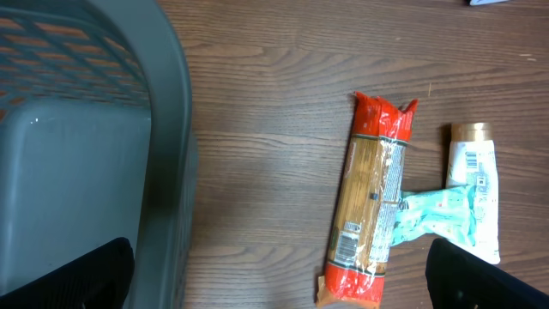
Measure the straight-line distance from the point at [493, 239] to the point at [515, 134]. Use inches.
6.7 inches

Between the point at [439, 289] and the point at [395, 58], what's the distance in inches?
15.8 inches

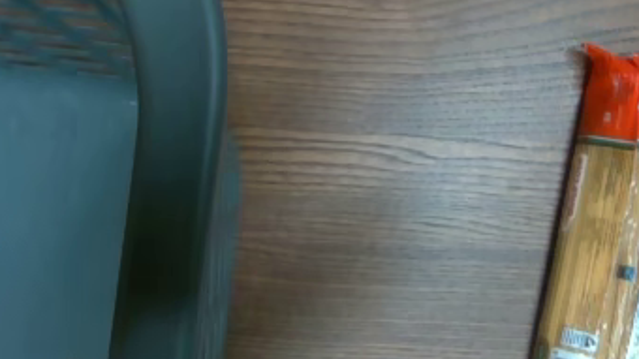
Measure the straight-line distance from the point at [305, 294] to the point at [254, 160]. Use inches.
3.6 inches

Between the point at [85, 91] and the point at [64, 327], what's the distance in inches?
5.6 inches

